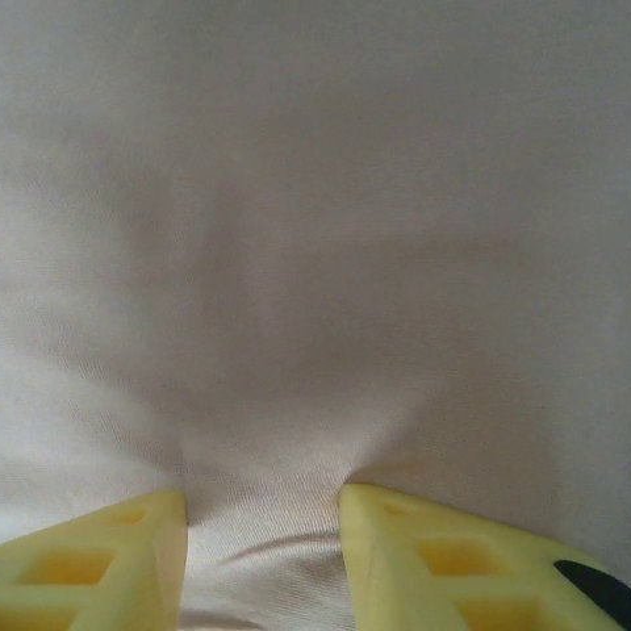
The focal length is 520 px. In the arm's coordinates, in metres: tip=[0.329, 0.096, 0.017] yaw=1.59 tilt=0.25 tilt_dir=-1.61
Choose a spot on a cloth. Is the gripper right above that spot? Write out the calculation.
Cloth: pixel (245, 255)
Spot straight below the gripper: (265, 509)
Offset right in the image ≈ -0.003 m
Offset up in the image ≈ 0.048 m
Image right, in the arm's axes = (cos(yaw), sin(yaw)) = (cos(1.59), sin(1.59)) = (-0.019, 1.000)
Image up, in the arm's axes = (-sin(yaw), cos(yaw)) = (-1.000, -0.019)
Move = offset right × image right + offset up × image up = -0.003 × (-0.019, 1.000) + 0.048 × (-1.000, -0.019) = (-0.048, -0.004) m
Goal = tip + move = (0.329, 0.096) + (-0.048, -0.004) = (0.281, 0.092) m
Distance to move = √((-0.048)² + (-0.004)²) = 0.048 m
Lined up (within 0.02 m)? 0.048 ≥ 0.02, so no
